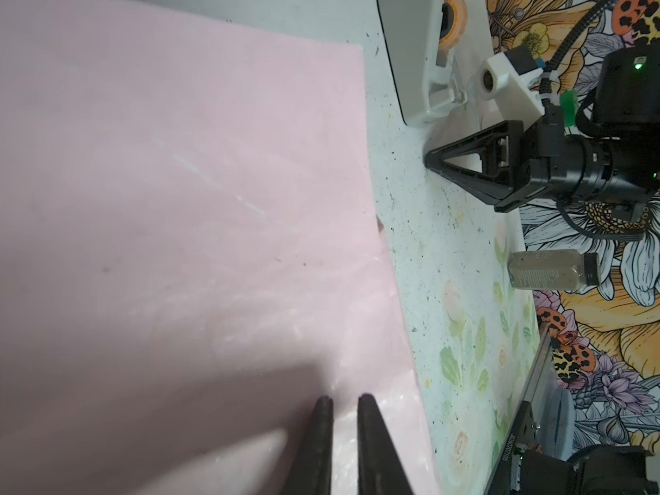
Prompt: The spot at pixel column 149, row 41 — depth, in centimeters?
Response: 6.2 cm

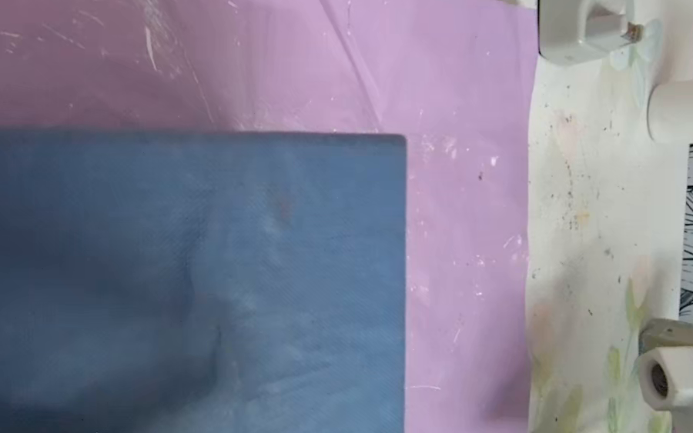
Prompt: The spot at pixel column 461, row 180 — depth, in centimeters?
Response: 31.2 cm

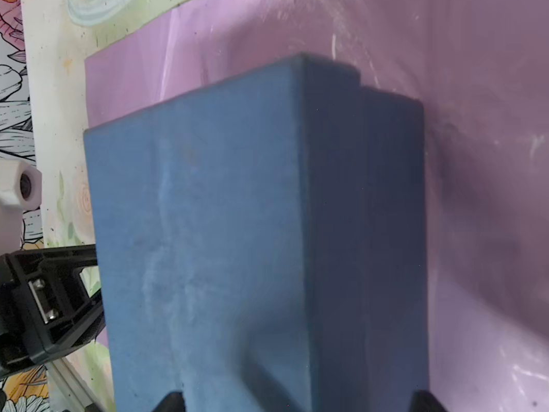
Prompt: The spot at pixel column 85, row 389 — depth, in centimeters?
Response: 46.9 cm

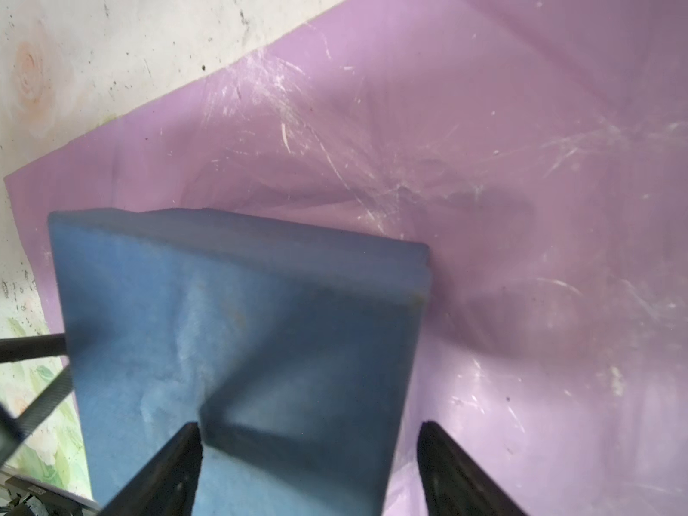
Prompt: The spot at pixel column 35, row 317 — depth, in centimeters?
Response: 25.1 cm

